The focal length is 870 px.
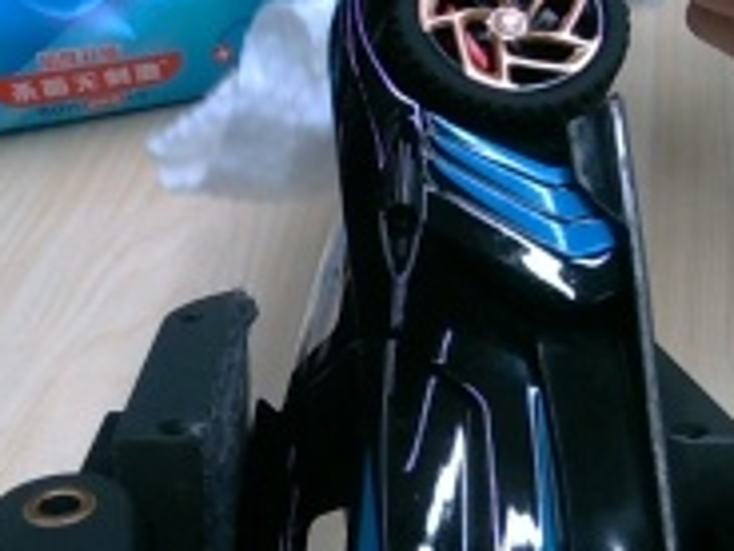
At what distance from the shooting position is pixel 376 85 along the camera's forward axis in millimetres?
90

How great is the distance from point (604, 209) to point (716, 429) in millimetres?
22

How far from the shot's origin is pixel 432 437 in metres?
0.075

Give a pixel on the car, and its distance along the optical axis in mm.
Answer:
(468, 405), 76 mm

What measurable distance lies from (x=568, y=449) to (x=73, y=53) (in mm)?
232

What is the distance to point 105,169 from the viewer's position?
0.278 metres

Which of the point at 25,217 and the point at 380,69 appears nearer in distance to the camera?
the point at 380,69

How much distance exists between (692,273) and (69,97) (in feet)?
0.644

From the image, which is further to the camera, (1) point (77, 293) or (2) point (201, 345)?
(1) point (77, 293)

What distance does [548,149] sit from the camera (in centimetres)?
8.6

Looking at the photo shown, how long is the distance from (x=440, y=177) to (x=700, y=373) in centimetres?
16.7

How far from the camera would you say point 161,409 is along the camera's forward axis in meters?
0.077

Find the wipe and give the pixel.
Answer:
(269,93)

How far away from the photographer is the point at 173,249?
0.255 m

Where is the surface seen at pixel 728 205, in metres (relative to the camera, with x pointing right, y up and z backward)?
(0.107, 0.021, -0.265)

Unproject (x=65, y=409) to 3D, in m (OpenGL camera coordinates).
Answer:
(-0.078, -0.035, -0.220)

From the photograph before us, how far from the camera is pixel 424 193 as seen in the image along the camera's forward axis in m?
0.083

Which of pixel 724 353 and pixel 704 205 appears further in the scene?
pixel 704 205

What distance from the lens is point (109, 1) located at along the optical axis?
25.7cm

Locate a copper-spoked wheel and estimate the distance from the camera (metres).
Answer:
[508,17], 0.092 metres
